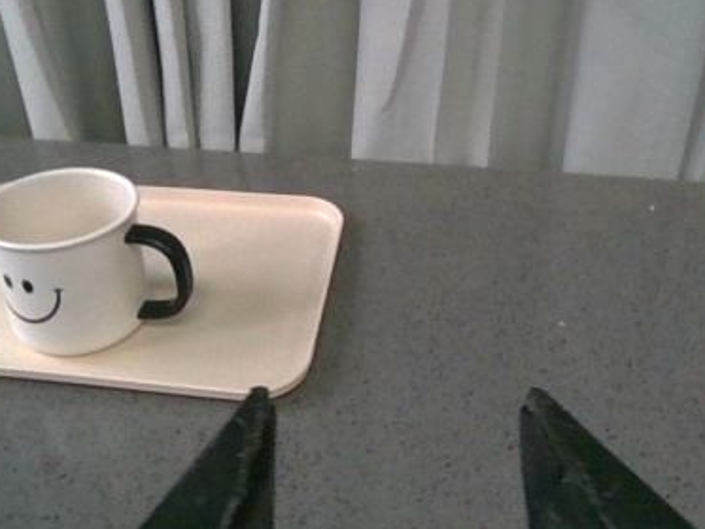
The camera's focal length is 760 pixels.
Operator: Next, the distance between pixel (452, 514) and pixel (492, 23). I need it in cm.
Robot: It comes to 39.3 cm.
Operator: From this vantage point, how far off is pixel (386, 426)? I need it in cm.
Robot: 41.8 cm from the camera.
Operator: What's the z-distance of pixel (628, 290) from the camera? I need it in cm.
Robot: I'd say 52.5 cm.
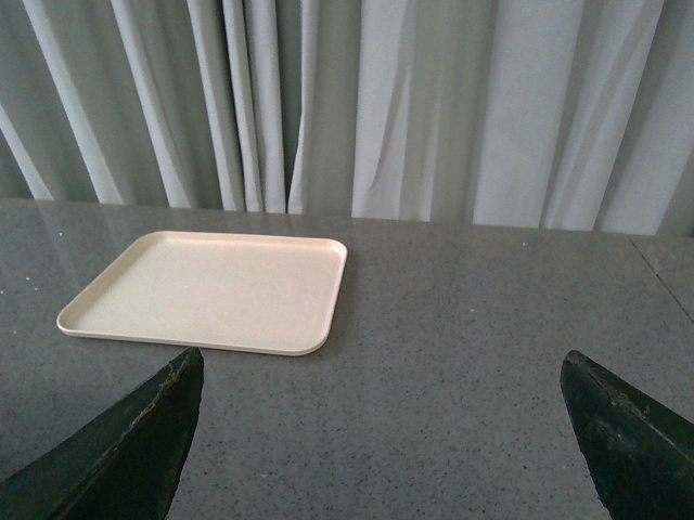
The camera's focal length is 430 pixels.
Operator: Next, the distance between pixel (385, 410) and pixel (12, 407). I need it in cm.
Robot: It comes to 33.3 cm.
Operator: From this vantage point, how far off is pixel (12, 407)? I need it in cm.
Robot: 38.3 cm from the camera.
Operator: What's the z-distance of pixel (388, 460) from the camera? I need it in cm.
Robot: I'd say 33.6 cm.
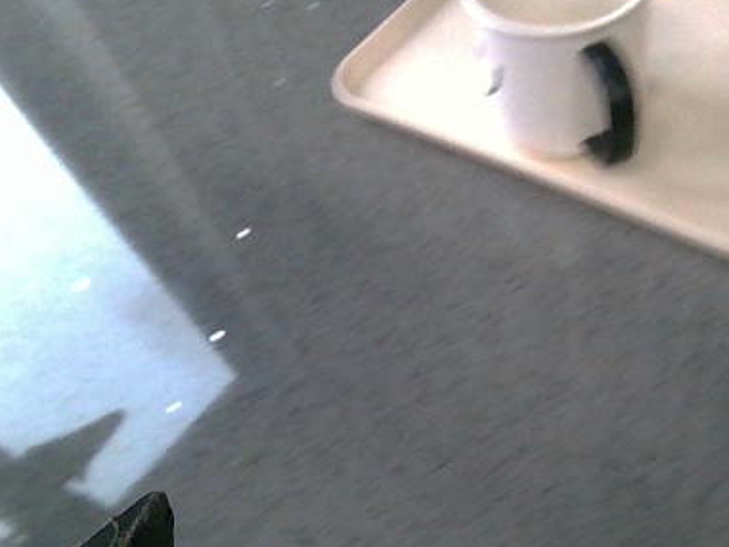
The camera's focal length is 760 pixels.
Operator: Next, the distance between pixel (668, 475) and pixel (205, 437). I need it in cm.
Robot: It comes to 21.0 cm.
Operator: From this vantage point, how far off is pixel (682, 484)? I need it in cm.
Robot: 29.2 cm from the camera.
Operator: What's the z-distance of pixel (362, 452) from the camera? I need it in cm.
Robot: I'd say 33.7 cm.
